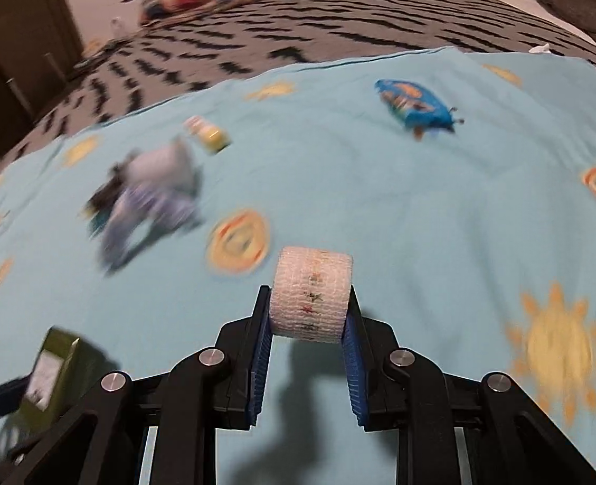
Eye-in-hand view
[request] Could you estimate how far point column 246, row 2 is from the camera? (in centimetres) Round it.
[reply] 102 centimetres
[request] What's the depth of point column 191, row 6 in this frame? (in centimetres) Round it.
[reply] 103 centimetres
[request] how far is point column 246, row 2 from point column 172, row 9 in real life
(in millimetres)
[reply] 323 millimetres
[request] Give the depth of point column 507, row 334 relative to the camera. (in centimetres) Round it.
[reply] 12 centimetres
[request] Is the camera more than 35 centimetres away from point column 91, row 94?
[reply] Yes
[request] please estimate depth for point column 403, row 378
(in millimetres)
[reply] 73 millimetres
